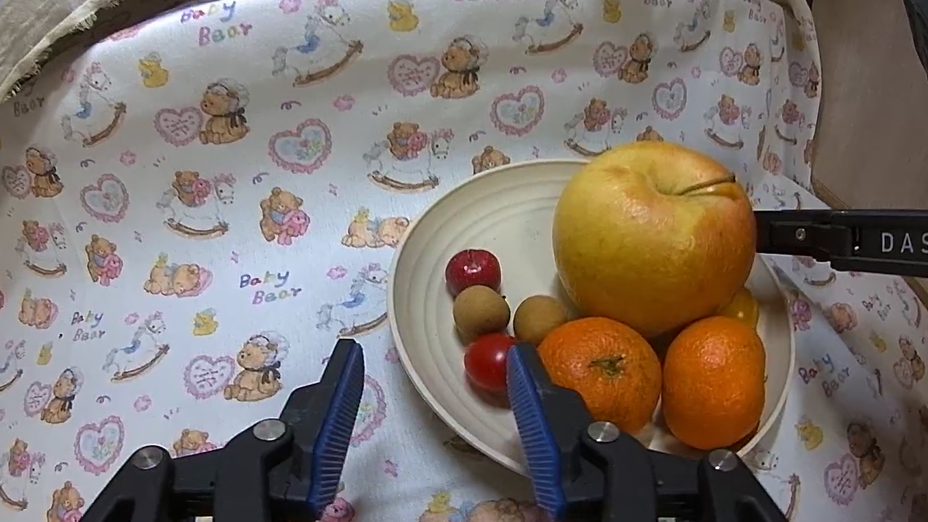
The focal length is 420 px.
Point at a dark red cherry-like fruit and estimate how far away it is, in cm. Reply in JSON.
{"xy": [473, 270], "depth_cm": 18.9}
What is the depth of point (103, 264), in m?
0.215
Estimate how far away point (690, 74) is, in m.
0.263
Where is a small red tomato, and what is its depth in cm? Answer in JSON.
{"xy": [489, 361], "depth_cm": 15.5}
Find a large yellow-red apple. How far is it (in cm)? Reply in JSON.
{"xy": [650, 238], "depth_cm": 12.8}
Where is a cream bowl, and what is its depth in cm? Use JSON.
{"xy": [434, 258], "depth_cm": 20.8}
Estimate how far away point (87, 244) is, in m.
0.209
